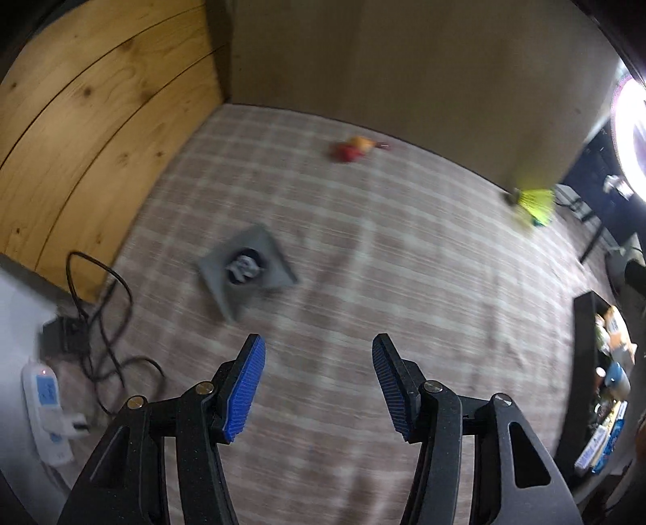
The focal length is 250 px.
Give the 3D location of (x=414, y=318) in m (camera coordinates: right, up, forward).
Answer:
(0.084, -0.038, 0.204)

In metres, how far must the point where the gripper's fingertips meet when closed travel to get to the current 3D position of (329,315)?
0.069

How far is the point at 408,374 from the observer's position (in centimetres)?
8.0

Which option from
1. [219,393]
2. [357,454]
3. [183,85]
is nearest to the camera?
[219,393]

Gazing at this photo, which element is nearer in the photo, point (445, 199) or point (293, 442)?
point (293, 442)

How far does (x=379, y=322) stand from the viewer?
0.200 meters

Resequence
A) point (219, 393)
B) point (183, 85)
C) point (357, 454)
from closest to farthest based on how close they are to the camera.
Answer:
point (219, 393) < point (357, 454) < point (183, 85)

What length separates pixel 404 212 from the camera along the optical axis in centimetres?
24.2

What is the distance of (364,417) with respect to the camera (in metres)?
0.171

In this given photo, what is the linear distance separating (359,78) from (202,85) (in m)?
0.214

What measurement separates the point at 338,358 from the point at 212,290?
118mm

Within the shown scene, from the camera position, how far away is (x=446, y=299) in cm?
21.3

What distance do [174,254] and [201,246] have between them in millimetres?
29

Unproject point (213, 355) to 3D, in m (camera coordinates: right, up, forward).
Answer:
(-0.084, -0.064, 0.178)

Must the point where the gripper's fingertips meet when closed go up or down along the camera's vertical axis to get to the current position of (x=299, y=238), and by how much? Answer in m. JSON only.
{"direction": "up", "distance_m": 0.067}

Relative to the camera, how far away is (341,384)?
0.591 ft

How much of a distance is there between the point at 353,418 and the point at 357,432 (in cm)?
1.3

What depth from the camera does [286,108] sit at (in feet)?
0.942

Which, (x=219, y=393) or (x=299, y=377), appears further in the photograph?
(x=299, y=377)

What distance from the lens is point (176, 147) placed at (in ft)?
0.796

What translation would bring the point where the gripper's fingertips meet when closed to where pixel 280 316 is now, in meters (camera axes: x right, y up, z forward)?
(-0.030, 0.002, 0.064)

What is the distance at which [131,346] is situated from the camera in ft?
0.557

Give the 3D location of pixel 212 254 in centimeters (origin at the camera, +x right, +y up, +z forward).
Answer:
(-9.4, 1.9, 20.6)

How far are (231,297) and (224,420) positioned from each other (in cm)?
14.2

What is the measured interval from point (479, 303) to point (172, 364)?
11.56 inches

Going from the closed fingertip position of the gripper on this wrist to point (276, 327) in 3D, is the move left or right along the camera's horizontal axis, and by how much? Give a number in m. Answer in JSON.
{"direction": "left", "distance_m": 0.033}

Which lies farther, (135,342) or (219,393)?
(135,342)
